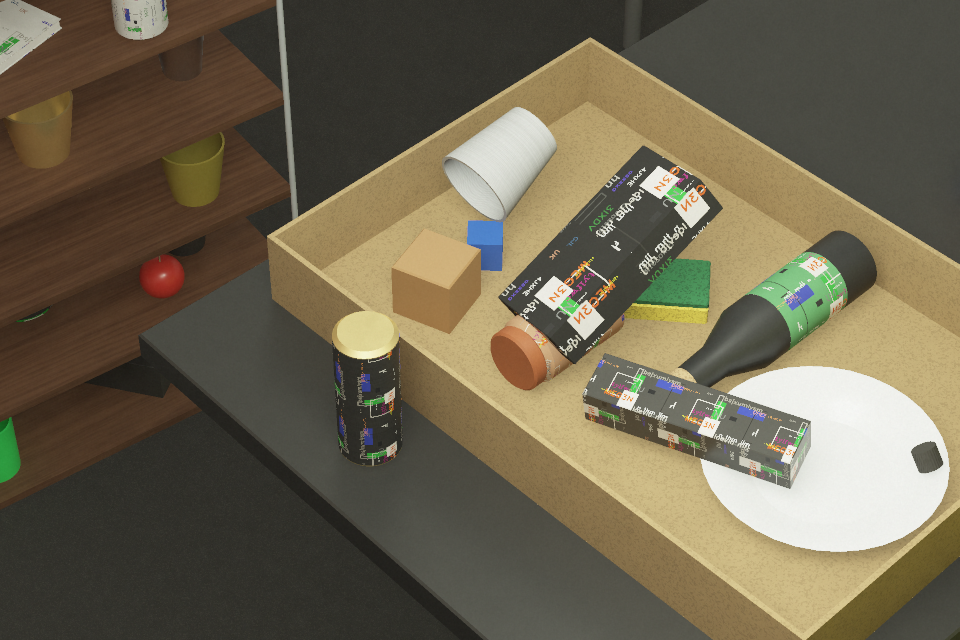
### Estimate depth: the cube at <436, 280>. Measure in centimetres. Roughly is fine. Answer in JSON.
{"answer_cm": 193}

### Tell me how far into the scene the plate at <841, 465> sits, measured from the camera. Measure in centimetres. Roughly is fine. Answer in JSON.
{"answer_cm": 185}

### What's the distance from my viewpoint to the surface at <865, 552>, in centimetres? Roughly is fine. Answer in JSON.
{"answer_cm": 179}

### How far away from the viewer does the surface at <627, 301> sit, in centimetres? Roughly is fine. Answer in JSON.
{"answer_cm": 187}

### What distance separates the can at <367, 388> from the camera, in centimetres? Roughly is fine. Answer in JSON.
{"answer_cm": 179}

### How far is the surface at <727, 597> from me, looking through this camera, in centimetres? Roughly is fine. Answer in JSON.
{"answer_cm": 169}

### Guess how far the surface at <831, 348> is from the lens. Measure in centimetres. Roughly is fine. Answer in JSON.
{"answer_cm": 195}

